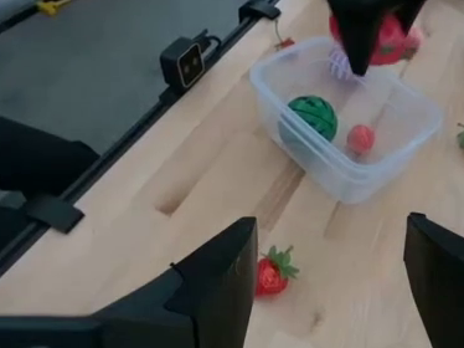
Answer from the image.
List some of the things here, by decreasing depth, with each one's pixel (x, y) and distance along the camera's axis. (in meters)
small black camera: [182, 62]; 0.463 m
clear plastic container: [402, 118]; 0.412 m
green ball: [315, 111]; 0.396 m
red strawberry: [274, 271]; 0.323 m

